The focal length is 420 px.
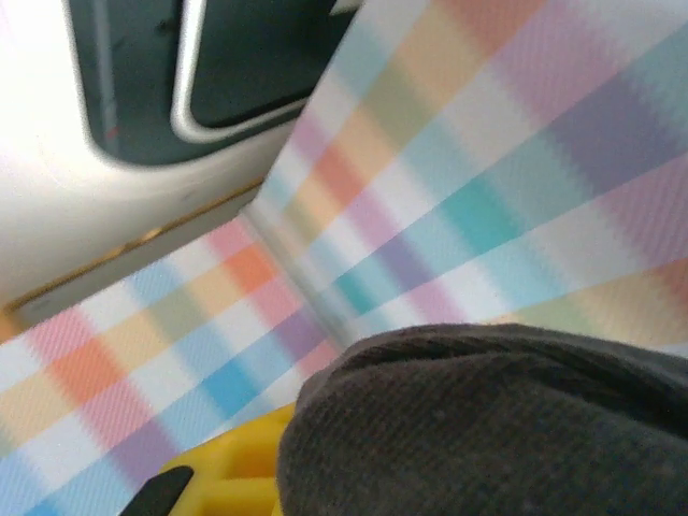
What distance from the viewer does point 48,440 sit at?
0.665 meters

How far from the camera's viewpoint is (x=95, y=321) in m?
0.748

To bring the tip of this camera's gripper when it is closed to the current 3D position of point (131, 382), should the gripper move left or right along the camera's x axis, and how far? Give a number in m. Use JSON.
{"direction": "left", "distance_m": 0.366}

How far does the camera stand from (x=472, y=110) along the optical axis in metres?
0.468

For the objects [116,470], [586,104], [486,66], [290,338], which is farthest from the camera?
[290,338]

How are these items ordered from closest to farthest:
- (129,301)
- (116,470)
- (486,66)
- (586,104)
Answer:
(586,104)
(486,66)
(116,470)
(129,301)

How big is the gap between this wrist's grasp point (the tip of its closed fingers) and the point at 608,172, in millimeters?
418

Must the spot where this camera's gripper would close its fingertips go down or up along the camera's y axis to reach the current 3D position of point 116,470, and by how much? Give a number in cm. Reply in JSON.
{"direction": "down", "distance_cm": 31.1}

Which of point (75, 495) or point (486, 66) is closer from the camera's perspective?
point (486, 66)

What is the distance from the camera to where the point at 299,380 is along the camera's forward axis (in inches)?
33.99

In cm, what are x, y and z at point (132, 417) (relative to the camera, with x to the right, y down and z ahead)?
(-35.5, 27.2, 72.1)

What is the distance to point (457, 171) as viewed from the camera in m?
0.519

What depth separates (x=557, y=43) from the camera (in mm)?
379

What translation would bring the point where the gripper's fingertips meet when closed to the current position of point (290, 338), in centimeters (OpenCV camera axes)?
(-10.2, 13.0, 79.2)

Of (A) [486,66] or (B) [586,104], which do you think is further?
(A) [486,66]

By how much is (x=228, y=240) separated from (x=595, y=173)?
69.4 centimetres

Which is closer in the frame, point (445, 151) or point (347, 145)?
point (445, 151)

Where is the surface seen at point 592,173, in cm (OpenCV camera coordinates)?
(24.9, -8.4, 41.1)

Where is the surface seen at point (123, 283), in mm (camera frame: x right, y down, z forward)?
(-406, 45, 790)

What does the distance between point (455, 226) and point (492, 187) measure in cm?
8.3

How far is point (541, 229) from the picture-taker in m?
0.479

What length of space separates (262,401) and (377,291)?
31.3cm

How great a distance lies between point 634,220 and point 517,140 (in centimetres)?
13.8

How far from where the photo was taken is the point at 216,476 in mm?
60

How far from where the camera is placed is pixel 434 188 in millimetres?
556

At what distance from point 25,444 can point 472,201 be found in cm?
75.9

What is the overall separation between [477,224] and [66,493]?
73.7cm
